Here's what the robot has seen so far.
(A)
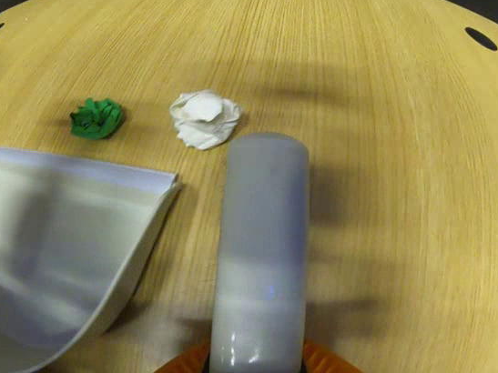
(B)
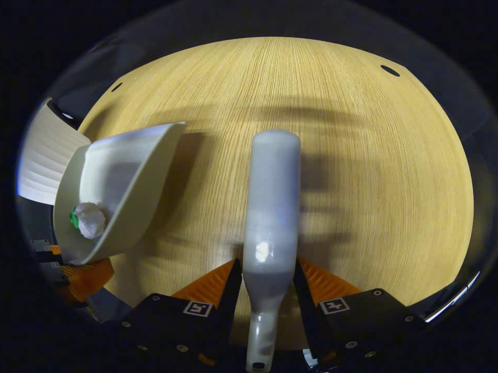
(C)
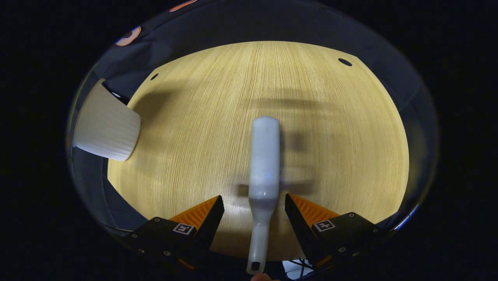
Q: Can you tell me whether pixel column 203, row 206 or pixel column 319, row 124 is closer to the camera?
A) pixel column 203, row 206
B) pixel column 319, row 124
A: A) pixel column 203, row 206
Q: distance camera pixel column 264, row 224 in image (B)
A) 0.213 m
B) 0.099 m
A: B) 0.099 m
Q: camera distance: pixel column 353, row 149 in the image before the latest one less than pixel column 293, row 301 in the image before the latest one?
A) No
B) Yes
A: A) No
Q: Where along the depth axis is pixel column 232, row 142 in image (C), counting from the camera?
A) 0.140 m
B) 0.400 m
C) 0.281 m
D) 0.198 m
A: D) 0.198 m
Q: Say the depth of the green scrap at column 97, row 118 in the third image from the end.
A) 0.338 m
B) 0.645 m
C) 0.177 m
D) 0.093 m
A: C) 0.177 m
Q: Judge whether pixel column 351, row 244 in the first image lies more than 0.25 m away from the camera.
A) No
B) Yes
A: A) No
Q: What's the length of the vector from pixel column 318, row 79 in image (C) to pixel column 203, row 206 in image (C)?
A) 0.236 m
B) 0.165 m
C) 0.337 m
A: C) 0.337 m
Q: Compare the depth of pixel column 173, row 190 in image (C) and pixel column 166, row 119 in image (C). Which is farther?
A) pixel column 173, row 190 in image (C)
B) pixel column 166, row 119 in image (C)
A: B) pixel column 166, row 119 in image (C)
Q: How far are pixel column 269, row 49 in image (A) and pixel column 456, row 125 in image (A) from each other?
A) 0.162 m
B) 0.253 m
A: A) 0.162 m
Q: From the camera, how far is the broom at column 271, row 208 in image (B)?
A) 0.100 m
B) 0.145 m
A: A) 0.100 m
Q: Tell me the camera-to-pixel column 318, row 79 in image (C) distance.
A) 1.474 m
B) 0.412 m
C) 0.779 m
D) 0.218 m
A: D) 0.218 m
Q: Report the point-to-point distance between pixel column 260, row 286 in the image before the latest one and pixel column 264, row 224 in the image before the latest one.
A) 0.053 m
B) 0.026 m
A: A) 0.053 m
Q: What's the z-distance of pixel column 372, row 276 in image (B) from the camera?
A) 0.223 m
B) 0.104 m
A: B) 0.104 m
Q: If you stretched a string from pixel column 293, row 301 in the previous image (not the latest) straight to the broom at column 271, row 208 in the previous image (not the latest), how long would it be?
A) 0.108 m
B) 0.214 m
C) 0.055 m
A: A) 0.108 m
